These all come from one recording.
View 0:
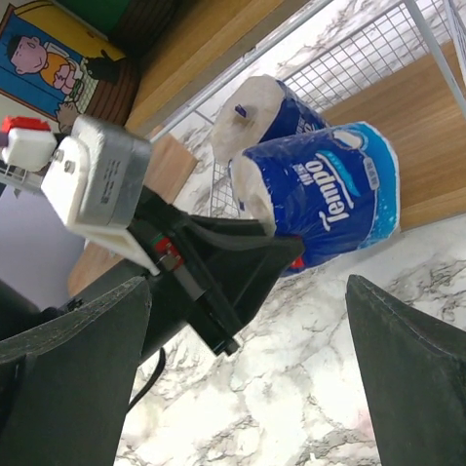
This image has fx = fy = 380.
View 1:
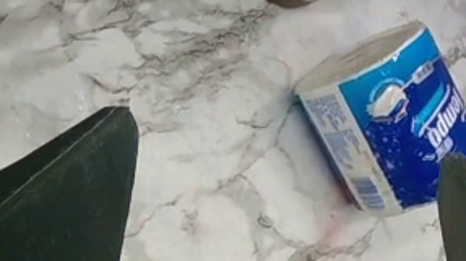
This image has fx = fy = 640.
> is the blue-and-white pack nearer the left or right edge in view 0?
Right.
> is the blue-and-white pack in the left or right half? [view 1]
Right.
